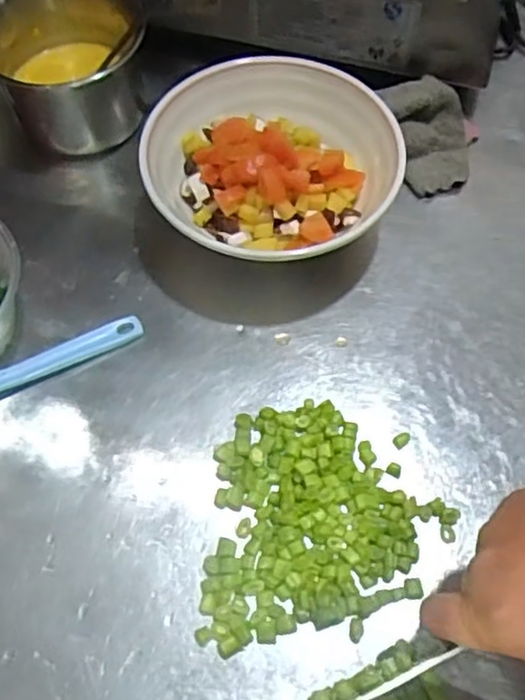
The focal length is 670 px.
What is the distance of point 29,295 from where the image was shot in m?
0.535

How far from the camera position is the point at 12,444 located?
0.472m

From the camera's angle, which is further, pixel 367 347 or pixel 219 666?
pixel 367 347

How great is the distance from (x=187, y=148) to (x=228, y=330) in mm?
150

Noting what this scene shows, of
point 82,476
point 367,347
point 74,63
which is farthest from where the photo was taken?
point 74,63

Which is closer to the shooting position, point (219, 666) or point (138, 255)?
point (219, 666)

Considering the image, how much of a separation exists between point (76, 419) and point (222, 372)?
11.0 cm

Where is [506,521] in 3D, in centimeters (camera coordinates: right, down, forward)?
(11.7, 8.2, 32.2)

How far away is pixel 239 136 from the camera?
1.701 feet

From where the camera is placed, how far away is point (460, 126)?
58.3 cm

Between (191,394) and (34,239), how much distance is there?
0.200 m

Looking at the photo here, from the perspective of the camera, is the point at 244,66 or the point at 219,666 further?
the point at 244,66

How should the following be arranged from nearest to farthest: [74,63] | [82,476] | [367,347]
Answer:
1. [82,476]
2. [367,347]
3. [74,63]

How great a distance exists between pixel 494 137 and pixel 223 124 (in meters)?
0.257

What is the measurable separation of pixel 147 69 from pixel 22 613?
20.00 inches

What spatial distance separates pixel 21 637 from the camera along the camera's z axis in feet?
1.380

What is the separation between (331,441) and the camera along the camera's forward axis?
46.3cm

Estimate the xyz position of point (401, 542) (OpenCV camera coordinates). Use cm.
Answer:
(9.0, 12.4, 43.4)

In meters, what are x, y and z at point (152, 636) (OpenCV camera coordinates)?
(-0.068, 0.177, 0.420)

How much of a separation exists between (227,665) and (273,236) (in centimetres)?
28.9

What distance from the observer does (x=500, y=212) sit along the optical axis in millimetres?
575

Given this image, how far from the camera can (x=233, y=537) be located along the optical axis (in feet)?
1.453

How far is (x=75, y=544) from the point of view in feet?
1.463
